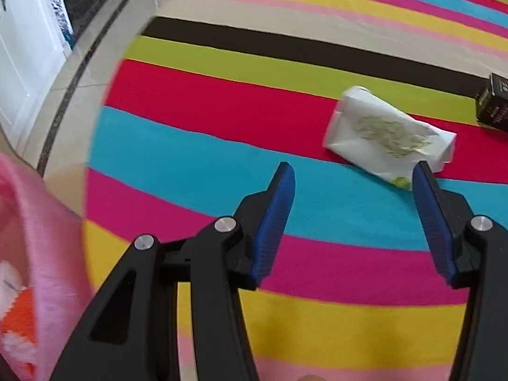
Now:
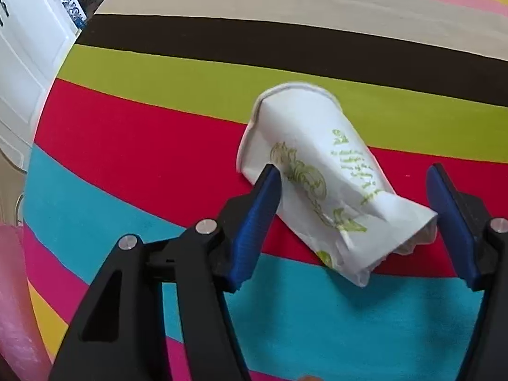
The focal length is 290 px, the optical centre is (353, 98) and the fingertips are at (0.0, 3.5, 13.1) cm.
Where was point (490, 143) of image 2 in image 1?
[459, 114]
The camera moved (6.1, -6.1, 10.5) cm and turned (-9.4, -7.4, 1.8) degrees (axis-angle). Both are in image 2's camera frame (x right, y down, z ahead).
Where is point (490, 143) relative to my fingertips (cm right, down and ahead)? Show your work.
Match in image 1: (459, 114)
Lens distortion: large, but it has little effect on this depth
Corrected for the turn = (459, 114) rotated by (9.4, 7.4, -1.8) degrees = (504, 62)
Shift in y = 62 − 143 = -81 px
Pixels from centre = 62 − 98 = -36 px
Depth = (focal length × move down − pixels from centre × move ahead) ÷ shift = (290 × (-6.1) − (-36) × 10.5) ÷ (-81) = (-1769 − (-378)) ÷ (-81) = -1391 ÷ (-81) = 17.2 cm
Right of the camera ≈ 8.9 cm
Down from the camera ≈ 2.9 cm
Offset = (right, down, depth) − fingertips = (8.9, 2.9, 17.2) − (0.0, 3.5, 13.1) = (8.9, -0.6, 4.1) cm
Between the fingers? no
